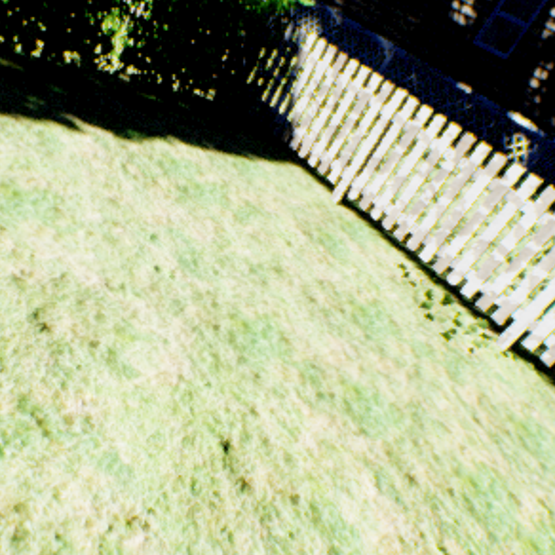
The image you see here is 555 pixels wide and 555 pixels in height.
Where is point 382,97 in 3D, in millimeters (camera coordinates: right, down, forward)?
(1091, -1964, 7210)

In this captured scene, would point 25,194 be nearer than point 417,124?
Yes

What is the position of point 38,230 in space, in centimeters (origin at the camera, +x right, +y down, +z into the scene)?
(-165, -32, 399)

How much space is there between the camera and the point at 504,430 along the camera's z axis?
496cm

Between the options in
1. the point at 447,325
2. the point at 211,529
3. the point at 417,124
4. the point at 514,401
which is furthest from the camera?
the point at 417,124

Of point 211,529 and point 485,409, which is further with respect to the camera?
point 485,409

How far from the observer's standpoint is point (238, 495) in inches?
118

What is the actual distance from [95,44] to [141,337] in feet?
13.5

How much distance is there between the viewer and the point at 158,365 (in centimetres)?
348

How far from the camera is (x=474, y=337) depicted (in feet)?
20.4

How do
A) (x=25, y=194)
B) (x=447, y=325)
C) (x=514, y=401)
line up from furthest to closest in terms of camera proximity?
(x=447, y=325)
(x=514, y=401)
(x=25, y=194)

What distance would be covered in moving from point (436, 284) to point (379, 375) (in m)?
2.47

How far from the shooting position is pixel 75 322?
3.41m

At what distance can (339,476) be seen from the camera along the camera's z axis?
3519 mm

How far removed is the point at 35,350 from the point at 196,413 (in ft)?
3.12

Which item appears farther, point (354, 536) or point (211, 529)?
point (354, 536)

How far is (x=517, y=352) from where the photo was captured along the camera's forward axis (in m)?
6.41

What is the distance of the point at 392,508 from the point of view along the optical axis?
11.6ft

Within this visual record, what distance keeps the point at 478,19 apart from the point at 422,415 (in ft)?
47.8

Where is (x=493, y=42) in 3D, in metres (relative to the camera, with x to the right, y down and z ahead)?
(8.23, -9.24, 26.90)

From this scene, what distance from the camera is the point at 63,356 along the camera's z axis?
3.13m

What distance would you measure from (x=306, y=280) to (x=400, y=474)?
2.05m

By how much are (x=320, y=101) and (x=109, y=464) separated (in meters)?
6.02
